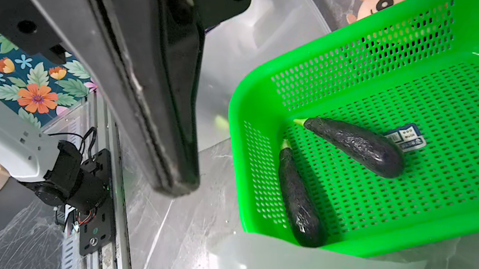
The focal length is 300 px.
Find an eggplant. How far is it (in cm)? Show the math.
Pixel: (362, 144)
Edge pixels: (321, 118), (402, 170)
Size in the image = √((402 − 321)² + (170 − 118)²) = 96 px
Actual size ≈ 12.0 cm
Depth = focal length × actual size ÷ size in the image = 300 × 12.0 ÷ 96 = 37.5 cm
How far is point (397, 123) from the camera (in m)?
0.420
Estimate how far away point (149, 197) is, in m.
0.547
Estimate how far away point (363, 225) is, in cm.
37.7
